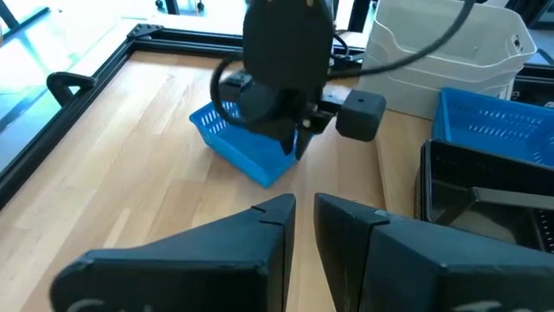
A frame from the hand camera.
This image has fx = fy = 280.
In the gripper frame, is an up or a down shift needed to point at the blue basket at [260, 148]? down
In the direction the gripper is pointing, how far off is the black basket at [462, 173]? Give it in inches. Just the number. 8.5
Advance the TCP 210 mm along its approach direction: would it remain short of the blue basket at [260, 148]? Yes.
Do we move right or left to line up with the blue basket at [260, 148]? left
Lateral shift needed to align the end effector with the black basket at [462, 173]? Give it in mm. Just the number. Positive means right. 211
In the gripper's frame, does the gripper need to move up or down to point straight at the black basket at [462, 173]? down
